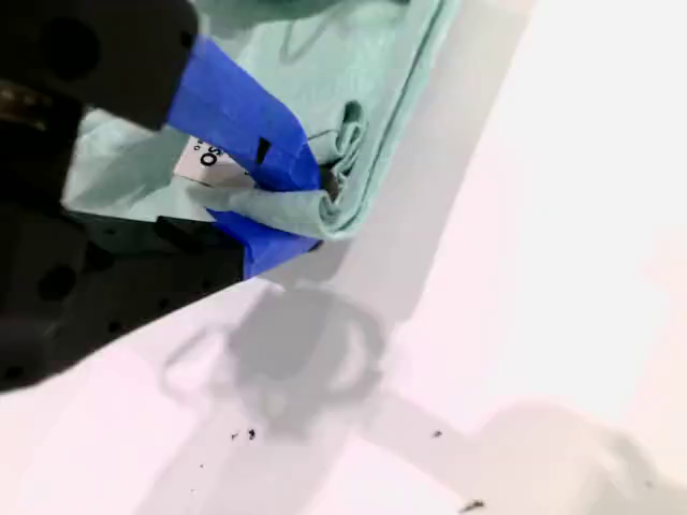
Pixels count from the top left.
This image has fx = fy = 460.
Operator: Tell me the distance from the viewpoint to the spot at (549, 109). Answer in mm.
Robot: 121 mm.
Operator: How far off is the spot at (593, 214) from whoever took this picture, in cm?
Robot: 11.4 cm.
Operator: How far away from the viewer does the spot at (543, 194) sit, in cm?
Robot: 11.9 cm.
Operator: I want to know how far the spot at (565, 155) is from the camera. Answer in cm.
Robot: 11.8 cm.
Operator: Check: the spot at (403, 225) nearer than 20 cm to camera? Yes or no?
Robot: Yes.
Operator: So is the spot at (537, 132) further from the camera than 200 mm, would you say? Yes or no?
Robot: No.
